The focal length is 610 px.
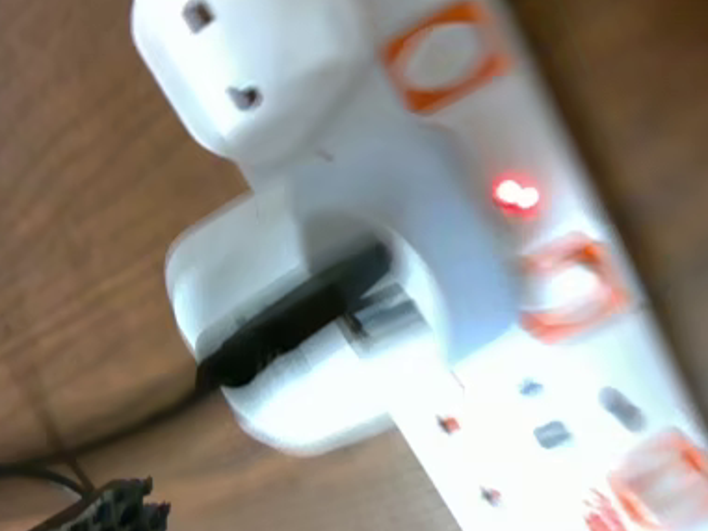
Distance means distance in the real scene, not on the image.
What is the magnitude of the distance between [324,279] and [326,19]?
0.181 feet

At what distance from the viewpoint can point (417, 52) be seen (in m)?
0.120

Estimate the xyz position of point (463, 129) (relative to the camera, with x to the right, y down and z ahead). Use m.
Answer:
(0.022, -0.028, 0.121)

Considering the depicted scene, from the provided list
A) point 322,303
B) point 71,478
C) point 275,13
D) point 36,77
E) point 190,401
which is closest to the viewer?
point 322,303

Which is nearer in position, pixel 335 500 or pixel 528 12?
pixel 528 12

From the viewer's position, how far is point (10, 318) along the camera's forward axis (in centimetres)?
22.3

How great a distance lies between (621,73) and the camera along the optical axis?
12.9 cm

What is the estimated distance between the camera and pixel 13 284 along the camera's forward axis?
0.217 m

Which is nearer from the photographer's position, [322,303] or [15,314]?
[322,303]

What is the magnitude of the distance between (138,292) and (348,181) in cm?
12.0

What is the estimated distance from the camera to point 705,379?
0.470ft

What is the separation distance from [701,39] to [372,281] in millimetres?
90

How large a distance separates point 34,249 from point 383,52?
14.4 cm

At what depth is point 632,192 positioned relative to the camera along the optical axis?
136mm

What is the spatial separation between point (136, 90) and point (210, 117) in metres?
0.049

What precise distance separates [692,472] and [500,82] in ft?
0.326

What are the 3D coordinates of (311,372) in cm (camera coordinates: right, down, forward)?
(-0.8, 2.0, 11.5)

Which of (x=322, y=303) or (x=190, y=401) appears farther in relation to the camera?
(x=190, y=401)

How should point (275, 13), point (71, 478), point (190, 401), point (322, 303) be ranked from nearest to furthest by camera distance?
point (322, 303), point (275, 13), point (190, 401), point (71, 478)

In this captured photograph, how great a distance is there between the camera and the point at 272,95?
132 millimetres

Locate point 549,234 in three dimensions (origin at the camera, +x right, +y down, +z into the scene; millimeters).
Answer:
(42, -7, 125)

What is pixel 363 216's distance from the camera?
98 mm

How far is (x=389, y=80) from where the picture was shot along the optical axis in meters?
0.122
